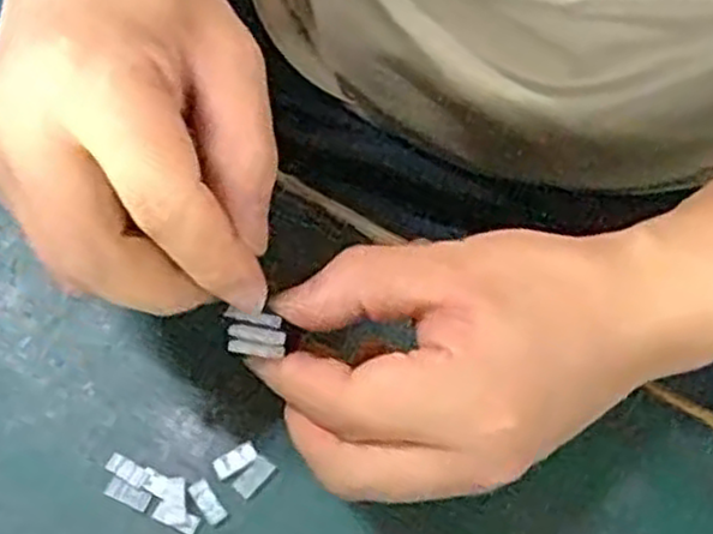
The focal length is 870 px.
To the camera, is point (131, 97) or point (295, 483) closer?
point (131, 97)

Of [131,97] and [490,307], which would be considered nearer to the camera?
[131,97]

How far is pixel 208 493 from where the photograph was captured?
0.30 meters

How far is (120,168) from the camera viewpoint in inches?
9.15

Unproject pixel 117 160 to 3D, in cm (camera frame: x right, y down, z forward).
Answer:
(-6.2, -2.8, 23.1)

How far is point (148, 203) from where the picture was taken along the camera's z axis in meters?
0.24

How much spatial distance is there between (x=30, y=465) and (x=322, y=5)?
26.0cm

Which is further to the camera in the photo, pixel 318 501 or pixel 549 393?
pixel 318 501

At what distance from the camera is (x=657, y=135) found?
41.9cm

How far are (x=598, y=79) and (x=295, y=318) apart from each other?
18.3 centimetres

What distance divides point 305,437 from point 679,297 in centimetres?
12.5

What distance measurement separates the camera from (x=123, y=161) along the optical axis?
0.23 metres

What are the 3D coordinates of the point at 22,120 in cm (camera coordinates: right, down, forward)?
(-8.8, -3.8, 23.6)

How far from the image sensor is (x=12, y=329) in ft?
1.10

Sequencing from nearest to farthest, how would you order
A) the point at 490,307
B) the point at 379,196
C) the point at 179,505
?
the point at 490,307 → the point at 179,505 → the point at 379,196

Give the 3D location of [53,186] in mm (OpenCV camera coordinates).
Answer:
(-81, -21, 236)

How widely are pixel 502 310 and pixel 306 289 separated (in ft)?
0.20

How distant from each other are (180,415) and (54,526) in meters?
0.06

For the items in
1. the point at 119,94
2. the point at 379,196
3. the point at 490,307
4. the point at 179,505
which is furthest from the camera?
the point at 379,196

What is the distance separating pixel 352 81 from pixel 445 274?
0.699 feet

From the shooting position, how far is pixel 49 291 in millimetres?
342

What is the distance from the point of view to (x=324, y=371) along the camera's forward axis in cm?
26.2

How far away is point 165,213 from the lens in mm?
237
